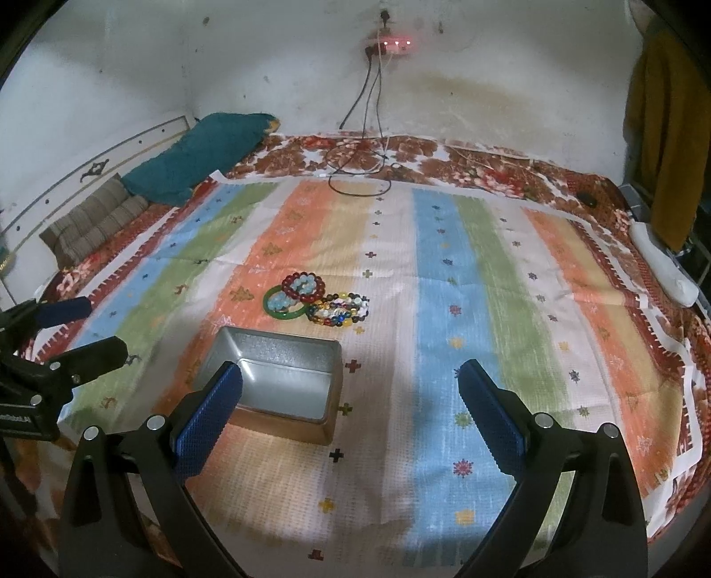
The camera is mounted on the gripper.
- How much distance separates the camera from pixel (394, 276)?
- 17.5 in, roughly.
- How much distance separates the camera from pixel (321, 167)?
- 32.2 in, roughly.
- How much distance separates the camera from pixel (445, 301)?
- 15.9 in, roughly.
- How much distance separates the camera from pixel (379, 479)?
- 8.7 in, roughly.
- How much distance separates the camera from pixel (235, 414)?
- 9.1 in, roughly.
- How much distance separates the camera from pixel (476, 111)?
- 31.8 in, roughly.
